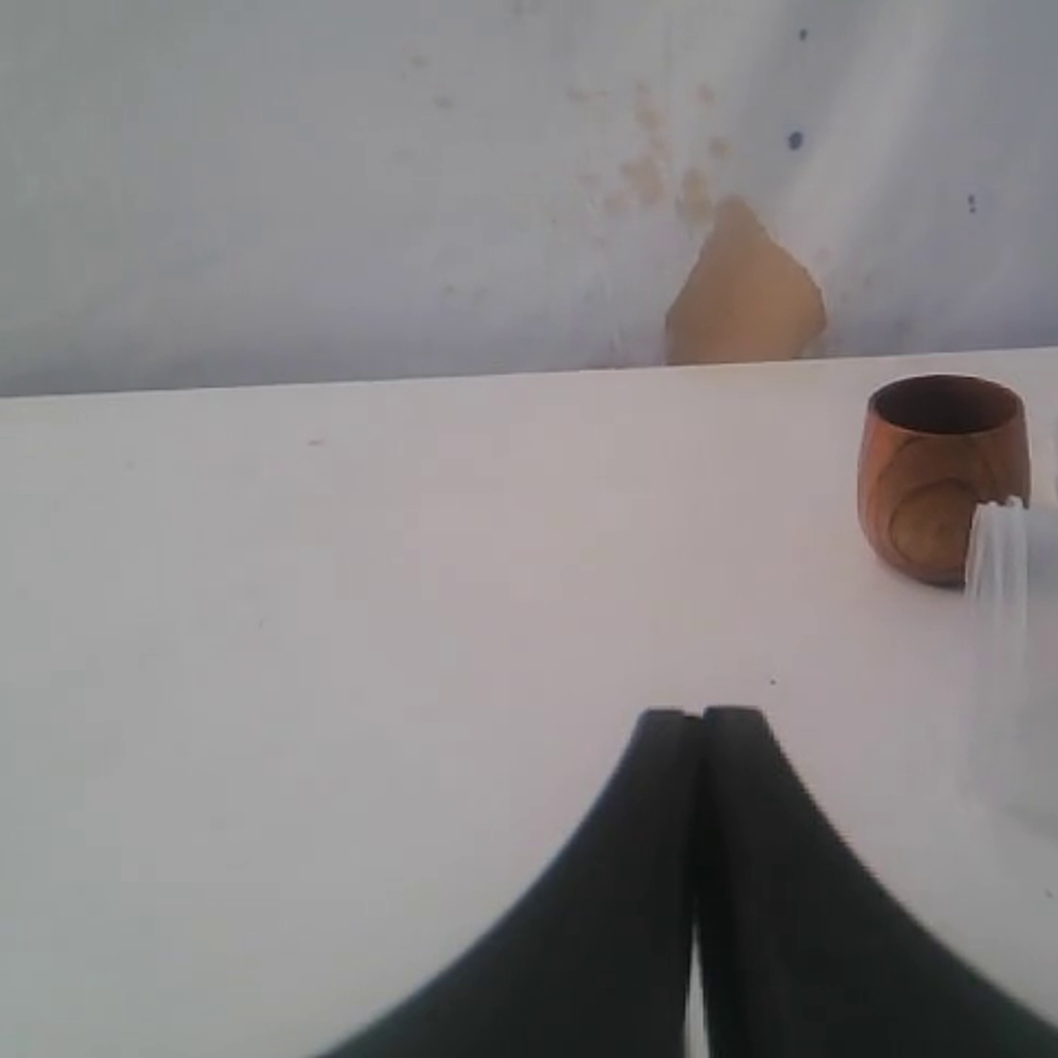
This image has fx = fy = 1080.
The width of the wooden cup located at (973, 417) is 6 cm.
